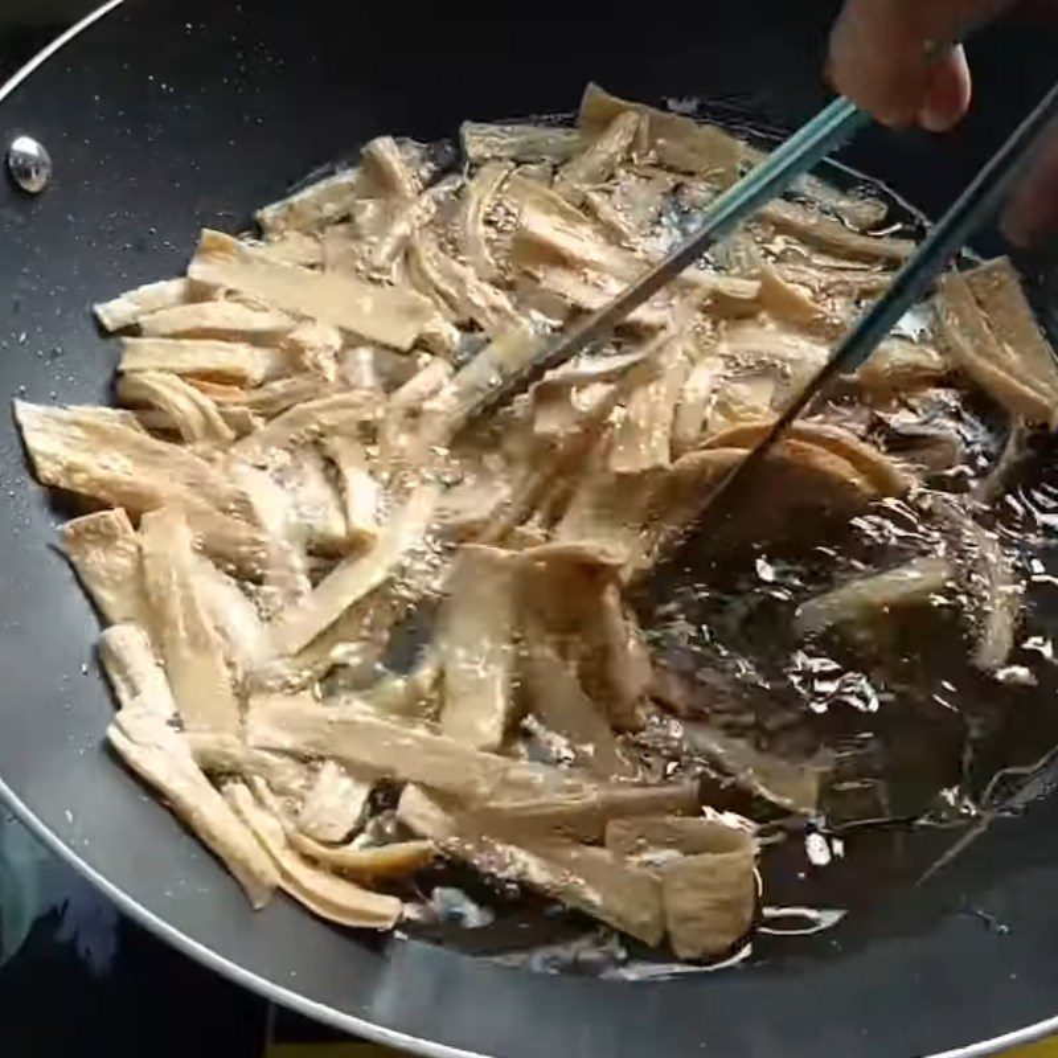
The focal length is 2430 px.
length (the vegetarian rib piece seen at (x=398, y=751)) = 3.4 inches
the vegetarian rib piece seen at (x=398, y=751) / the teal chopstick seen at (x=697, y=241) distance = 6.6 inches
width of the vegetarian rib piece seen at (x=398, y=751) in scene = 0.6 inches
